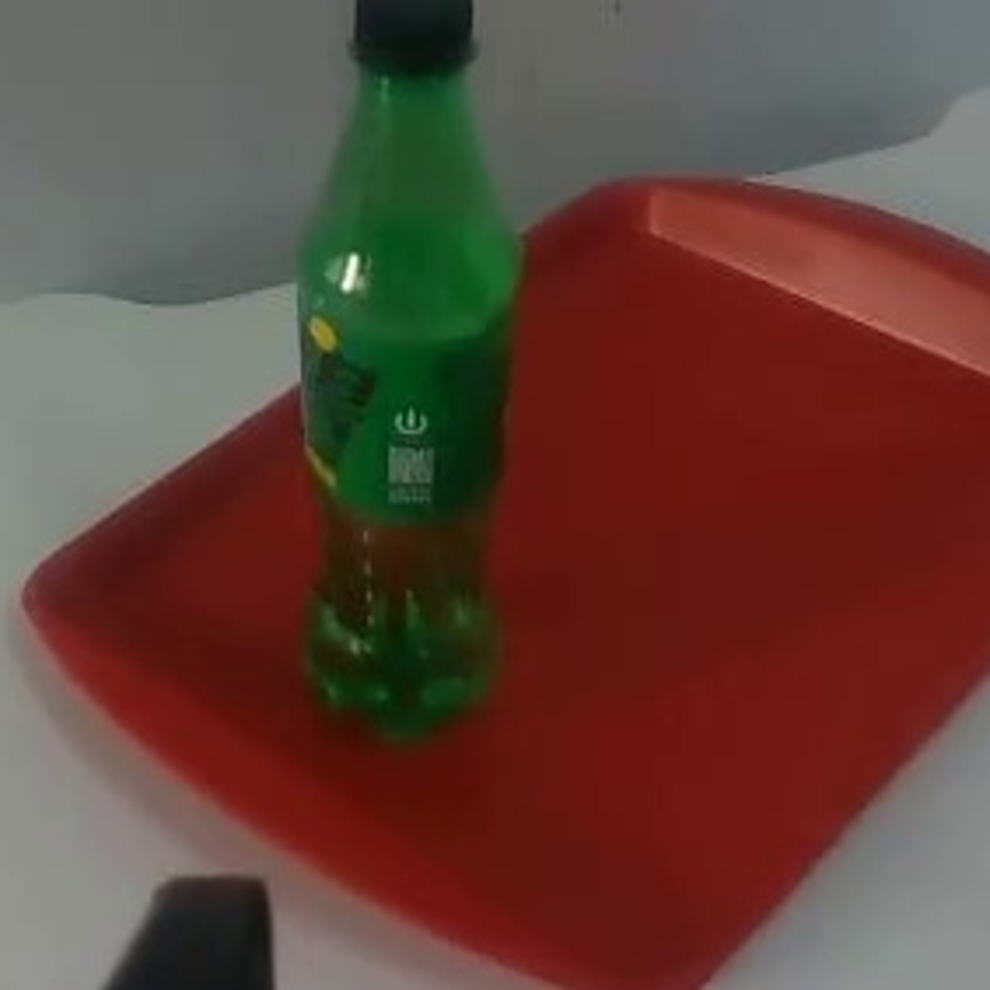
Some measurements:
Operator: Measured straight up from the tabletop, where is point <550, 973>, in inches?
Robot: 0.7
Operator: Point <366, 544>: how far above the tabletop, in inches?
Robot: 3.1
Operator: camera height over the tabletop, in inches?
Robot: 18.9
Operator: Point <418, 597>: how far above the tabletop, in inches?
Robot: 2.3
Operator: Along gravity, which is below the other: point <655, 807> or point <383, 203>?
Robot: point <655, 807>
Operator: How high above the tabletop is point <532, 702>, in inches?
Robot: 0.0
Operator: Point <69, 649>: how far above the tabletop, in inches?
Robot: 0.8
